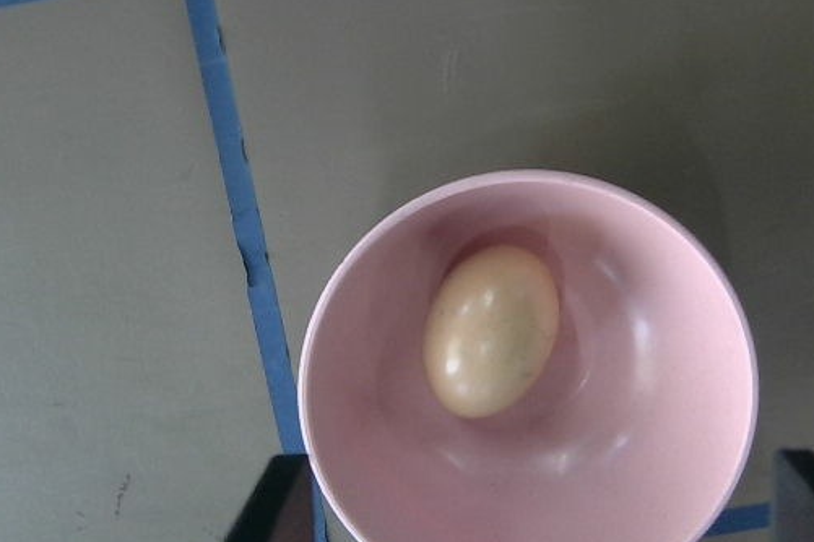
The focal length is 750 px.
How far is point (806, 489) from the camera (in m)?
0.130
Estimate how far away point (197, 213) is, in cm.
26.8
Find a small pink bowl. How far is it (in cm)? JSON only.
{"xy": [588, 486], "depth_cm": 25.6}
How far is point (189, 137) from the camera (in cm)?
26.5
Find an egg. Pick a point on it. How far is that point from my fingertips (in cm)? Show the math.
Where the fingertips would meet: at (537, 470), depth ≈ 16.0 cm
Egg: at (491, 335), depth ≈ 24.2 cm
Ahead = object depth - fingertip depth = 24.2 - 16.0 = 8.2 cm
Right of the fingertips ≈ -0.9 cm
Down from the fingertips ≈ -1.4 cm
Straight-line distance = √(ahead² + right² + down²) = √(8.2² + (-0.9)² + (-1.4)²) = 8.4 cm
